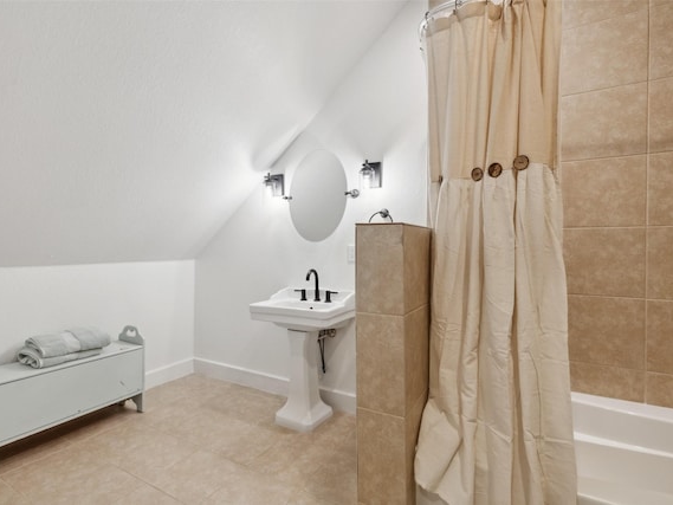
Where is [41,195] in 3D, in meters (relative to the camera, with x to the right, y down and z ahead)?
(-1.55, -0.30, 1.85)

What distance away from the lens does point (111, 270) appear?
269 centimetres

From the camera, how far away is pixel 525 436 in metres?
1.28

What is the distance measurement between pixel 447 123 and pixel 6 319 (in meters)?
2.68

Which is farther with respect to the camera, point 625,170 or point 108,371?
point 108,371

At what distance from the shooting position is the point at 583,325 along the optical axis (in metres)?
1.85

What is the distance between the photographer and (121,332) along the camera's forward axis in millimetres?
2681

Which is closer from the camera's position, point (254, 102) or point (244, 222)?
point (254, 102)

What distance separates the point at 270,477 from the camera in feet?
5.88

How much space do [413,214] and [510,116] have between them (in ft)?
3.38

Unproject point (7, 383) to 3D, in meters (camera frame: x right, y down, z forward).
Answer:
(-1.69, 0.67, 1.80)

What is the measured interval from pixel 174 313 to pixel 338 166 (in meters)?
1.94

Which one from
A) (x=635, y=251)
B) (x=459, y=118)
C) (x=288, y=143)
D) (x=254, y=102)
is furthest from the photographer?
(x=288, y=143)

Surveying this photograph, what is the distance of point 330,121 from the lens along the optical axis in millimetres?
2609

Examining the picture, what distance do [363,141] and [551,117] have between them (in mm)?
1335

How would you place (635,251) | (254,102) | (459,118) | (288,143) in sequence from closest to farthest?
1. (459,118)
2. (635,251)
3. (254,102)
4. (288,143)

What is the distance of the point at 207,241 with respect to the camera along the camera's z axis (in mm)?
3180

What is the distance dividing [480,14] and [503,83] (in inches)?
11.5

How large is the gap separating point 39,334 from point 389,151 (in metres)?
2.54

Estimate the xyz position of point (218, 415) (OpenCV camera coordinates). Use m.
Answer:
(-0.81, 1.11, 2.44)

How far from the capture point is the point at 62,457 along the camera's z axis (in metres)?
1.92

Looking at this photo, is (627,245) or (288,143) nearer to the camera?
(627,245)

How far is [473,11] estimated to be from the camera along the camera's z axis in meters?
1.39
